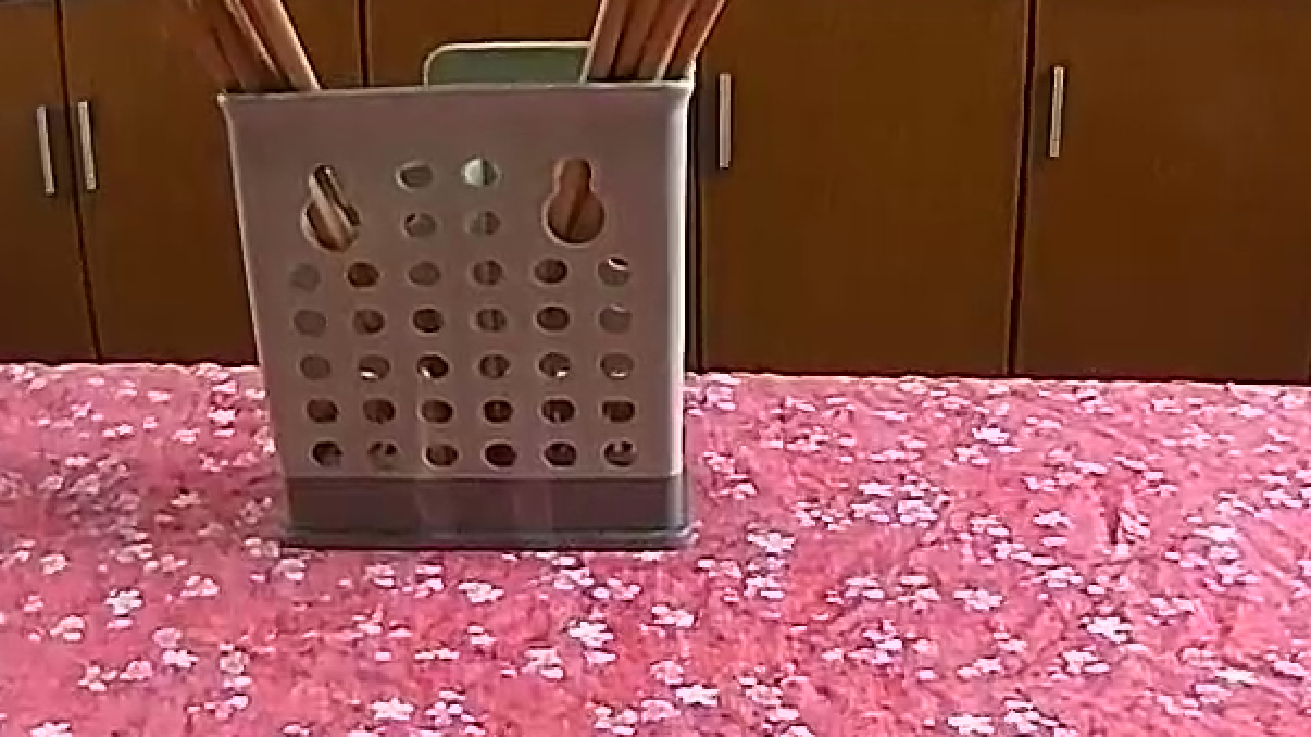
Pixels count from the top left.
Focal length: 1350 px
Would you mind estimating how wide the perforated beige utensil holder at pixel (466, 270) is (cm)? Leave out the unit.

12.7

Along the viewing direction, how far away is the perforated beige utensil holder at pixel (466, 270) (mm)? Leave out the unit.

371

